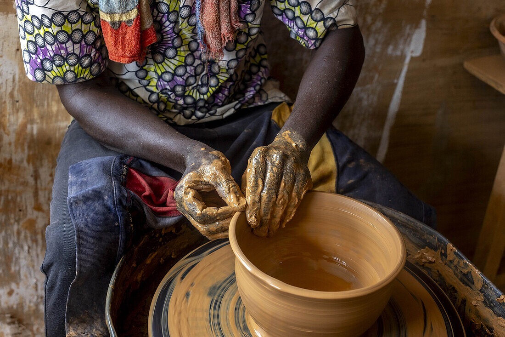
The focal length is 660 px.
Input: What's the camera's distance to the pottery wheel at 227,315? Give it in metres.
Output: 0.911 metres
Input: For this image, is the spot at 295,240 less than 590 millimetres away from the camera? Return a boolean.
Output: False
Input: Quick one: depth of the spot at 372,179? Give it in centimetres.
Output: 112.5 centimetres
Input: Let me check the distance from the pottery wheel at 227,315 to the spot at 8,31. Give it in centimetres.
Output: 69.8 centimetres
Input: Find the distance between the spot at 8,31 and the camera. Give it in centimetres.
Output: 123.4 centimetres
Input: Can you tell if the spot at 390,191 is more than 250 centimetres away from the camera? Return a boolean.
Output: False
